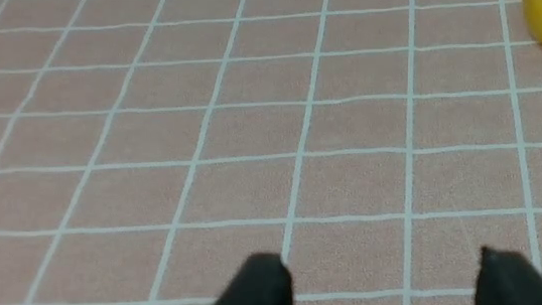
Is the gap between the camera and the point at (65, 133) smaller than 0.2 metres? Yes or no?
No
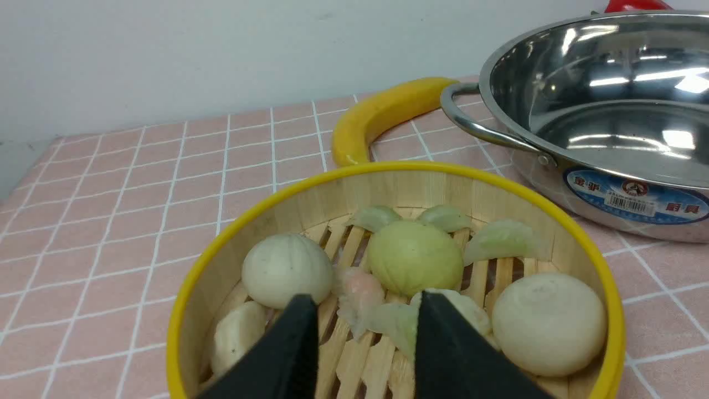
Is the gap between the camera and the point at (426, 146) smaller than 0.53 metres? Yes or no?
Yes
